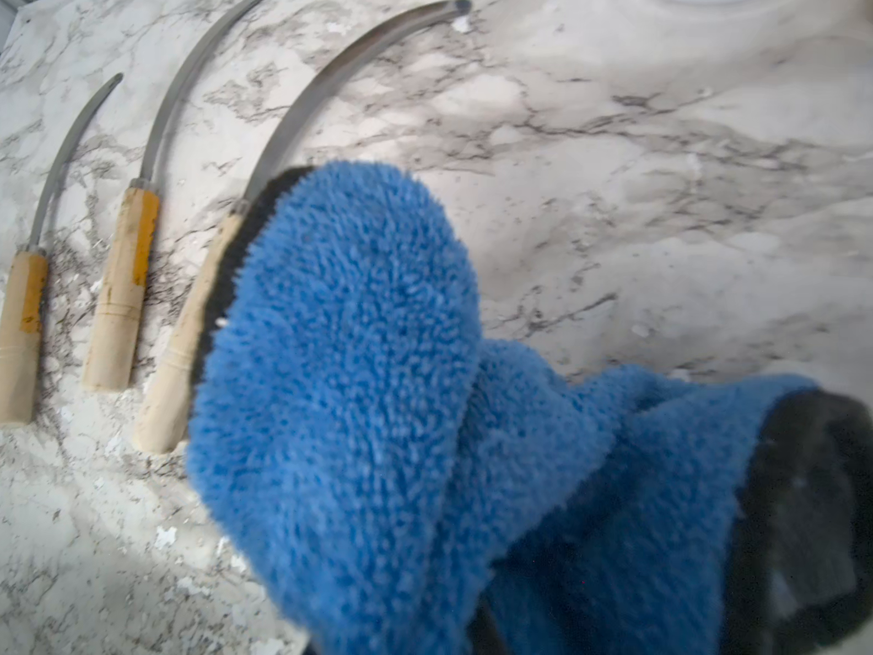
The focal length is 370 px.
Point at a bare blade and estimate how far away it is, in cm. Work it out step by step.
Pixel: (86, 113)
Edges: (29, 238), (106, 82)
Size in the image = √((106 − 29)² + (238 − 82)²) = 174 px
Actual size ≈ 14.4 cm
Distance = focal length × actual size ÷ size in the image = 370 × 14.4 ÷ 174 = 30.6 cm
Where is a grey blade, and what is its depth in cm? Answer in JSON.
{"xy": [391, 33], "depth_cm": 21.1}
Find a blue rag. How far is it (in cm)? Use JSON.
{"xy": [442, 504], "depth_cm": 5.2}
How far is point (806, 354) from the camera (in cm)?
12.0
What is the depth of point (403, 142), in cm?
19.8
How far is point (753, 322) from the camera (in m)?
0.127
